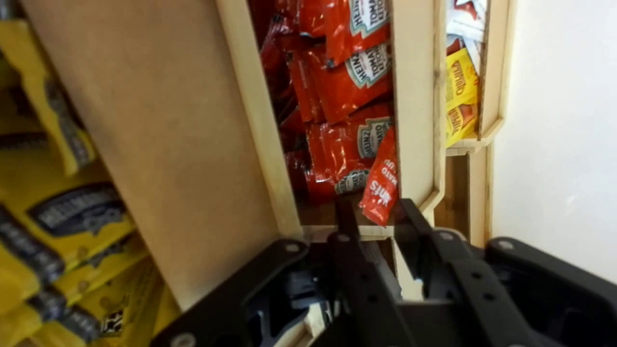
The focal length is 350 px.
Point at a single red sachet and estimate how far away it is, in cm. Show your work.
Pixel: (383, 173)
Edge pixels: (370, 170), (398, 179)
Size in pixels = √((398 - 370)² + (179 - 170)²) = 29 px
Actual size ≈ 1.5 cm
Depth = focal length × actual size / size in pixels = 350 × 1.5 / 29 = 18.1 cm
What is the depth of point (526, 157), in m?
0.32
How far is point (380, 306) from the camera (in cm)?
8.4
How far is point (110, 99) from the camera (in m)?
0.07
